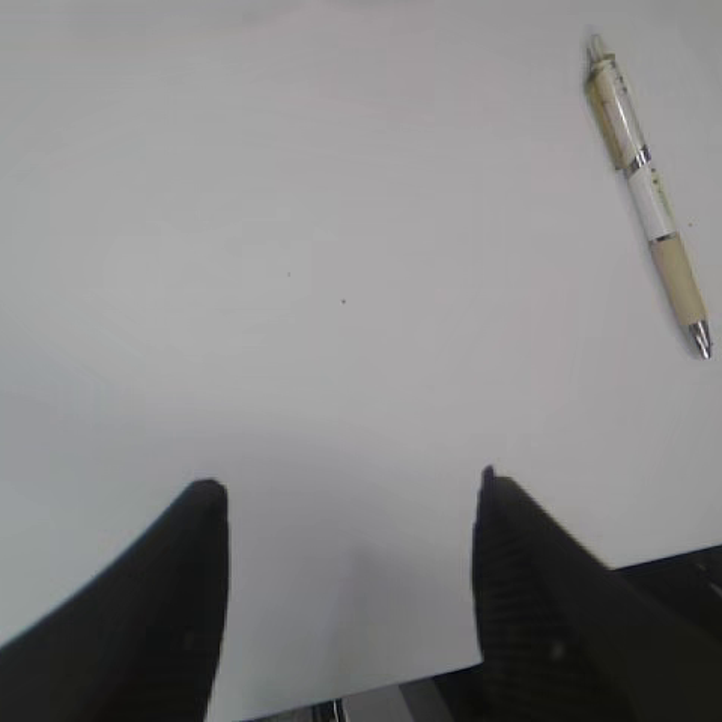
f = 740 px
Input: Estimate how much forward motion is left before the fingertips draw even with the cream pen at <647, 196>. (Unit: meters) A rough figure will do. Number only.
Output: 0.22
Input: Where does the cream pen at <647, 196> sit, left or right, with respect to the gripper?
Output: right
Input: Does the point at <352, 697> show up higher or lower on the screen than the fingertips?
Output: lower
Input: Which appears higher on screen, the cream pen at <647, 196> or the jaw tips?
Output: the cream pen at <647, 196>
